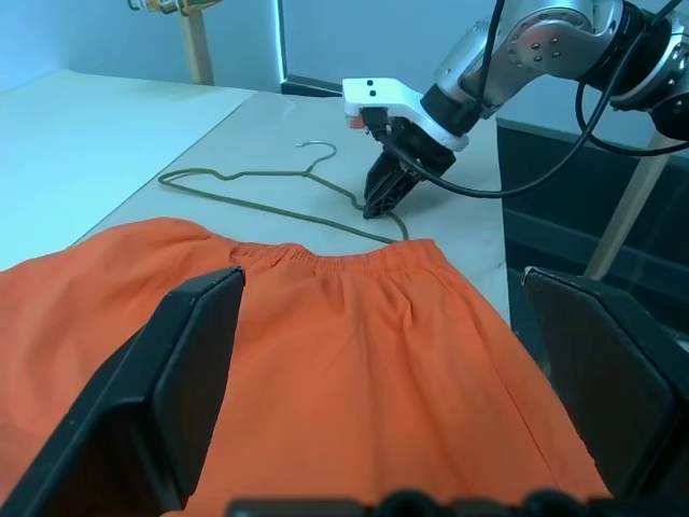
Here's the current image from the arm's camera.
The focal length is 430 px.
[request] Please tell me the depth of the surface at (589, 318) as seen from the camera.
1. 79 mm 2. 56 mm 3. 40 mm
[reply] 1
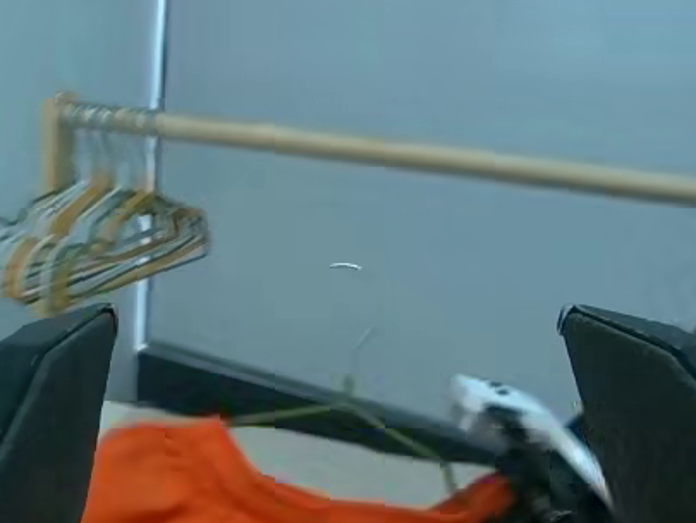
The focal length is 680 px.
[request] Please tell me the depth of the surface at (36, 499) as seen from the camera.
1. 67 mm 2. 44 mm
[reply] 1
